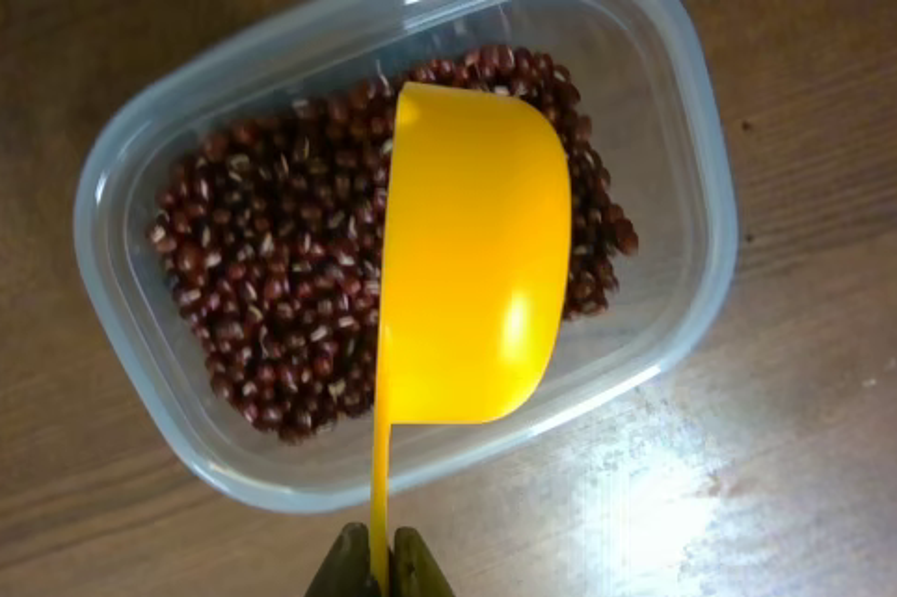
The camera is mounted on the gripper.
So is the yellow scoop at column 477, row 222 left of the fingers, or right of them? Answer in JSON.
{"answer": "right"}
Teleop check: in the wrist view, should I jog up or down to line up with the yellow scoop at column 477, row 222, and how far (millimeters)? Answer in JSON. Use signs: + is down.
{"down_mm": -46}
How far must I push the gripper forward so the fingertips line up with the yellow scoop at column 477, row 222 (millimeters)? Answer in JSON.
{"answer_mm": 28}
